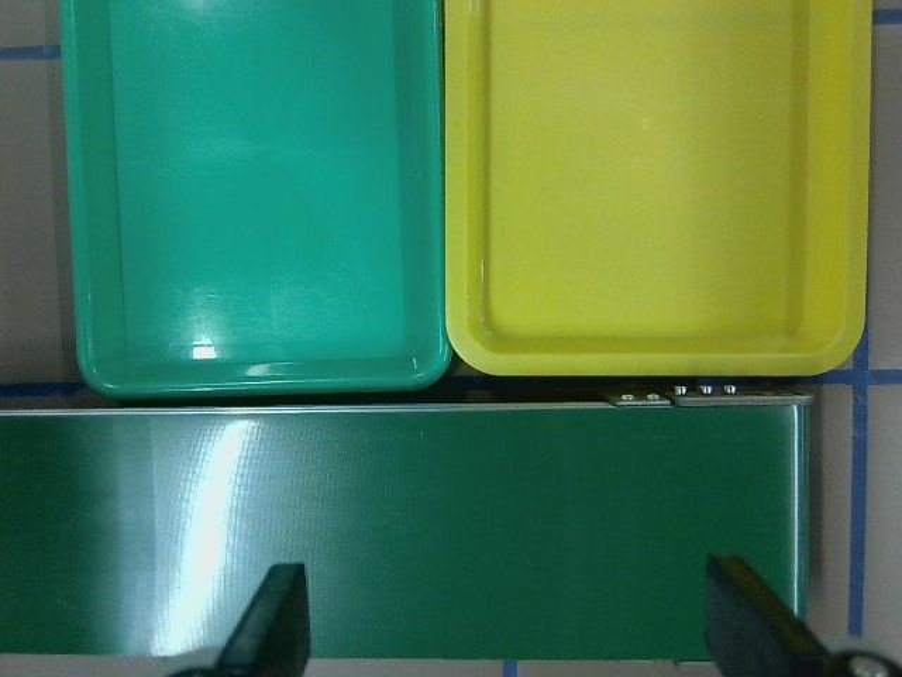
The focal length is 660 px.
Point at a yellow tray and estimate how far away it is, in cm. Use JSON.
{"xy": [647, 184], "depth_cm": 44.0}
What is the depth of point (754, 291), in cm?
44.0
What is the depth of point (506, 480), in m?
0.39
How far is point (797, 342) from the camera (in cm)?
42.8
